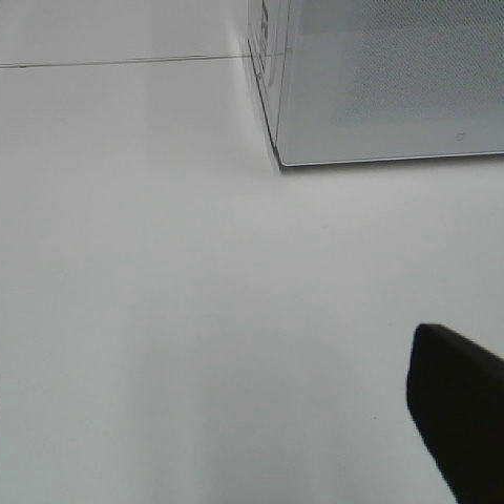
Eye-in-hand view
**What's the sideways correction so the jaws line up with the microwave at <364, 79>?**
5.6 in to the right

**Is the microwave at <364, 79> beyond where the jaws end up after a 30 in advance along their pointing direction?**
no

